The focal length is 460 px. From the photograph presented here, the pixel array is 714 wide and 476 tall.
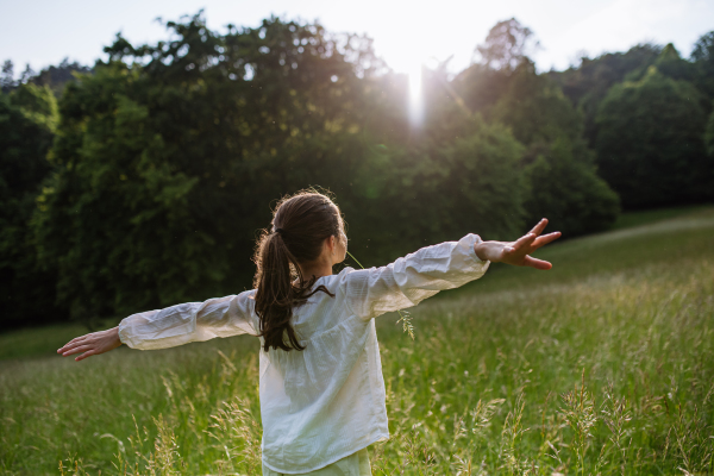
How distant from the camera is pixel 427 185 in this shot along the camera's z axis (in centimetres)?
1673

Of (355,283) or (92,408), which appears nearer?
(355,283)

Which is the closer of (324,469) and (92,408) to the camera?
(324,469)

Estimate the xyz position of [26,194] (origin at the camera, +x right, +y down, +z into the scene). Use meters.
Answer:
(-18.29, -2.41, 25.25)

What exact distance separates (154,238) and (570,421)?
15.5 m

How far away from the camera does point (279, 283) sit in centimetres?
199

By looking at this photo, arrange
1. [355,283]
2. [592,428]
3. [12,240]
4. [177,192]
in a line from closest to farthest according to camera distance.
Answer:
[355,283], [592,428], [177,192], [12,240]

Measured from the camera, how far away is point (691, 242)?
1841 centimetres

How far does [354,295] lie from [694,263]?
39.3ft

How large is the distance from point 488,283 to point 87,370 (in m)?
18.2

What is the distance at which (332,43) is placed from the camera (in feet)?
57.4

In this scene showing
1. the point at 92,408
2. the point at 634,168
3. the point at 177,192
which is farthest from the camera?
the point at 634,168

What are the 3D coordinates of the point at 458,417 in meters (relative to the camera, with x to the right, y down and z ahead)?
(0.76, 1.34, 3.40)

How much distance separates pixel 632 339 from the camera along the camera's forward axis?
4.46 metres

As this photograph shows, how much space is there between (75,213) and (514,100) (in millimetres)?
35541

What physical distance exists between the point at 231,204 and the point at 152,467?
14.6 m

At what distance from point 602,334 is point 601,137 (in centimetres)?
5002

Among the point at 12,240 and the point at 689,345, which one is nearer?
the point at 689,345

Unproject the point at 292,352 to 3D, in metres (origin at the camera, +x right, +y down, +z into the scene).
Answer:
(-0.29, 0.52, 2.07)

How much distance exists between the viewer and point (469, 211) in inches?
757

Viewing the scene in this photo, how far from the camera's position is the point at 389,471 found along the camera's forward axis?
2.56 m

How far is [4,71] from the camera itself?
42.8 metres

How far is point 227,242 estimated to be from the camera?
16344 millimetres
